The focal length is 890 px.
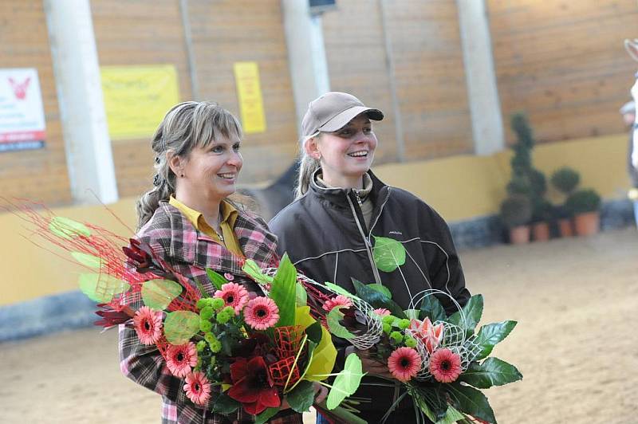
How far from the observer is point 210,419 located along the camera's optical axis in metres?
2.18

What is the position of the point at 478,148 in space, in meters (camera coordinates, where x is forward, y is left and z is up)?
(16.81, -3.02, 1.20)

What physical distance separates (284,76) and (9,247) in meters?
5.44

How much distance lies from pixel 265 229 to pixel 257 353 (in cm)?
50

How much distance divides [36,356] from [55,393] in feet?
6.45

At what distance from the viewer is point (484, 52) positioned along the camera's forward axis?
16734mm

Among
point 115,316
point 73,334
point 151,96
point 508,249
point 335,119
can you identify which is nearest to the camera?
point 115,316

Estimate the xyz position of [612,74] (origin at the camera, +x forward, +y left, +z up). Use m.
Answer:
(15.41, -5.10, 2.39)

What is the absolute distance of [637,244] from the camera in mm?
12570

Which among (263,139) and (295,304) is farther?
(263,139)

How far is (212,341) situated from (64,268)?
344 inches

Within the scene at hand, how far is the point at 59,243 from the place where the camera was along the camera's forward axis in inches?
82.6

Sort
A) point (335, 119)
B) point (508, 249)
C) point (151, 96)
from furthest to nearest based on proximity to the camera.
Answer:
point (508, 249) → point (151, 96) → point (335, 119)

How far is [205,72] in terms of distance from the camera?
1268cm

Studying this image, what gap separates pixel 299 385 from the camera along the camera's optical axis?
6.73 feet

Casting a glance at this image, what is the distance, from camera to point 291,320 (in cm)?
206

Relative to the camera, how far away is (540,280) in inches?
412

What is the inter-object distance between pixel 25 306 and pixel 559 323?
584 centimetres

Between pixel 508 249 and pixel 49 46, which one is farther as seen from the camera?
pixel 508 249

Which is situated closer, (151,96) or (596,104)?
(151,96)

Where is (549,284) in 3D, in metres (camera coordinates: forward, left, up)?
(9.95, -2.60, -0.82)

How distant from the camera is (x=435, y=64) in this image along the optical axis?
1620cm

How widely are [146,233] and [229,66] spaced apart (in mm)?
10991
